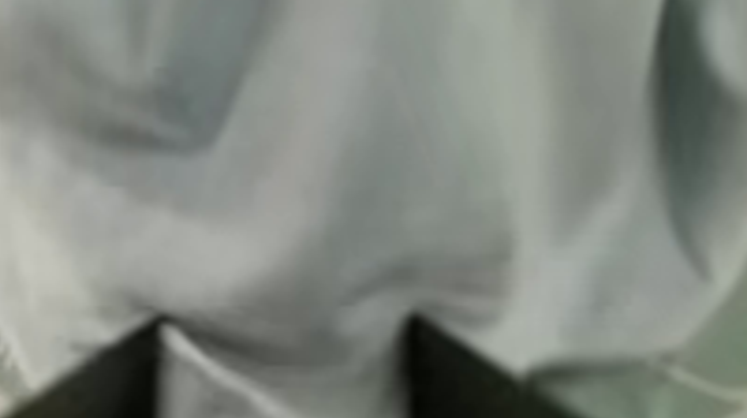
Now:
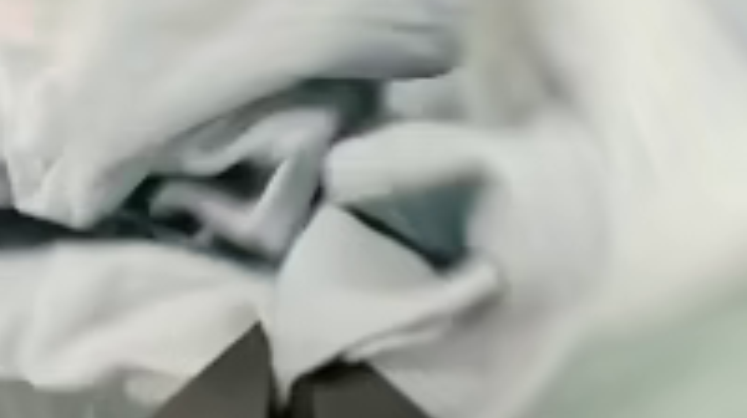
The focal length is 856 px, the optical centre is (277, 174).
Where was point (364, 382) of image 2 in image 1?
on the gripper
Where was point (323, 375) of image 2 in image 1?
on the gripper
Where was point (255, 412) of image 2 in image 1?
on the gripper
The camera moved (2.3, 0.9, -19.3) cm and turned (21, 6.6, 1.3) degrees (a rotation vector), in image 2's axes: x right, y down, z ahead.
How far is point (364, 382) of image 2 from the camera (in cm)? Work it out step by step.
Match in image 1: it moves with the camera, so can't triangulate
Estimated depth ≈ 15.3 cm
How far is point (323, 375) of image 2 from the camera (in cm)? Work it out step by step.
Match in image 1: it moves with the camera, so can't triangulate
Estimated depth ≈ 15.8 cm
